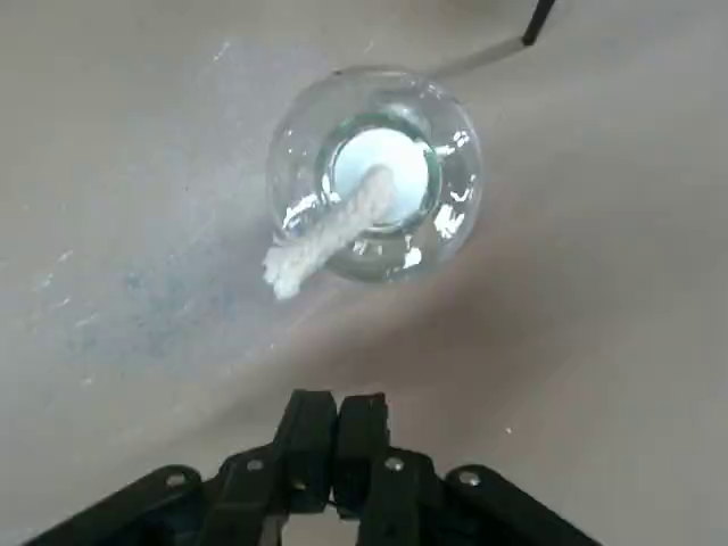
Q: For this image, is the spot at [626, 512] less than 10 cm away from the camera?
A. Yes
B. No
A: B
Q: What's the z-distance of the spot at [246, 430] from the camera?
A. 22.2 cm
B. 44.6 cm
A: A
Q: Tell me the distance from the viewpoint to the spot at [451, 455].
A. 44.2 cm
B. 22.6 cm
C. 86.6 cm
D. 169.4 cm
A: B
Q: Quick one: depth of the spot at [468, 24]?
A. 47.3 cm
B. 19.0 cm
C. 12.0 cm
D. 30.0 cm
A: B
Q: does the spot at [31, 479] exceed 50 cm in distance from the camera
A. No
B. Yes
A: A
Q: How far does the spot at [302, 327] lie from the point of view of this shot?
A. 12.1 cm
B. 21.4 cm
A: B
